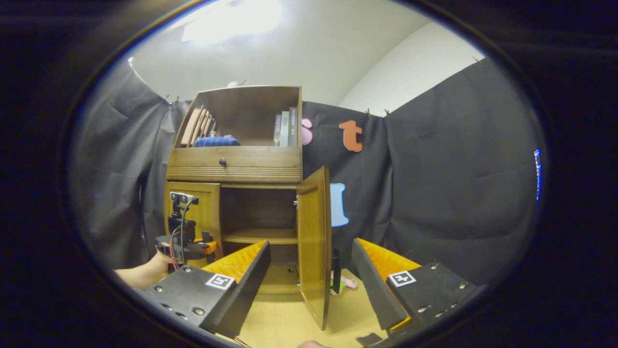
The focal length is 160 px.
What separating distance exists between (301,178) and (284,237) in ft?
0.946

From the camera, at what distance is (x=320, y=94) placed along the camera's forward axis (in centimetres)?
253.2

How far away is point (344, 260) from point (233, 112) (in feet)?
4.447

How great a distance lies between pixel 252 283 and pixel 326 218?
18.7cm

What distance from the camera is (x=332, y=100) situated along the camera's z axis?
8.986ft

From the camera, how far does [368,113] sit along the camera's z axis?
1231 millimetres

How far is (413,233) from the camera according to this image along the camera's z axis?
2.807 ft

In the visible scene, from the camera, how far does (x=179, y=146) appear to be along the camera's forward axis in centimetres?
47.7

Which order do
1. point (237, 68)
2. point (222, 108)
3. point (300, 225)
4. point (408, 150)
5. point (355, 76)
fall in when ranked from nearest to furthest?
point (300, 225), point (222, 108), point (408, 150), point (237, 68), point (355, 76)

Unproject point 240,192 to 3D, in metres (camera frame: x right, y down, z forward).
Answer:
(-0.392, 0.095, 0.809)

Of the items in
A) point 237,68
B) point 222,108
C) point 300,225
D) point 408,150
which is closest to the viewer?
point 300,225

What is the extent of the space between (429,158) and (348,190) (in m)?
0.638

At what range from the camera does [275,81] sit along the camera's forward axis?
207.7 cm

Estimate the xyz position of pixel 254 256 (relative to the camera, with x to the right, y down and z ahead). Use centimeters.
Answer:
(-4.8, 7.7, 11.1)

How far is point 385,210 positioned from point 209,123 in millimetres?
1440

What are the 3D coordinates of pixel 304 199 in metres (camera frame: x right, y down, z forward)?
(-0.016, 0.069, 0.422)

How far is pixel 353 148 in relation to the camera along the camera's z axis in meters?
1.121

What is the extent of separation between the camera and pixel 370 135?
1.186 metres

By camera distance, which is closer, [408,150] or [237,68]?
[408,150]

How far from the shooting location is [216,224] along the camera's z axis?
1.453 ft

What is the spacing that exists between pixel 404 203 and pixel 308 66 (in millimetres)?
2407

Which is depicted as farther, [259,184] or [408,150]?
[408,150]

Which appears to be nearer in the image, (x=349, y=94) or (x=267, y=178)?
(x=267, y=178)
